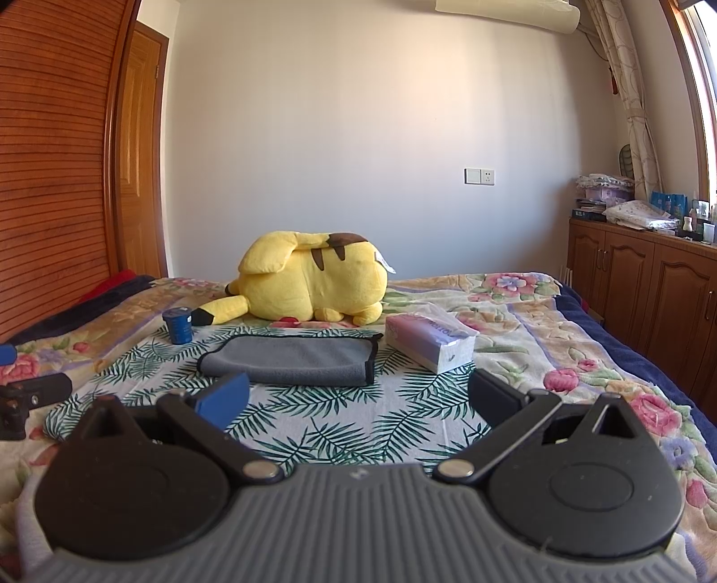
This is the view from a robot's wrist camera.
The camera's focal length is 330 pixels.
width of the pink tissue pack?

~8.4 centimeters

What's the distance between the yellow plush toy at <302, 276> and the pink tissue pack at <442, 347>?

~42.0 centimeters

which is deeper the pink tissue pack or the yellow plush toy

the yellow plush toy

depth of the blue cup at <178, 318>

~60.3 centimeters

